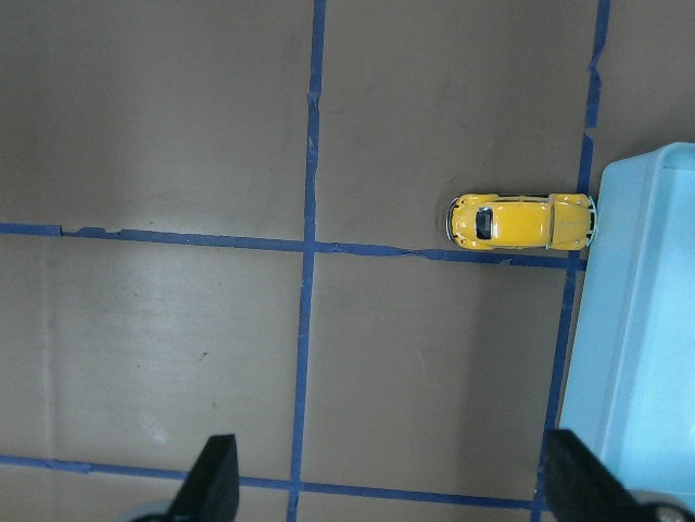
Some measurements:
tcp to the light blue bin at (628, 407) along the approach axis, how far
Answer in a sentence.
Looking down the gripper's axis, the fingertips are behind the light blue bin at (628, 407) by 300 mm.
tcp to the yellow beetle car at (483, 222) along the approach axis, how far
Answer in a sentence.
Looking down the gripper's axis, the fingertips are behind the yellow beetle car at (483, 222) by 269 mm.
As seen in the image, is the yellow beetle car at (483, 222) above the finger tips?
Yep.
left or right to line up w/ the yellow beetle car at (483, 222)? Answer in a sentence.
Measured against the claw, the yellow beetle car at (483, 222) lies right.
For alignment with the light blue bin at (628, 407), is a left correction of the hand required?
nope
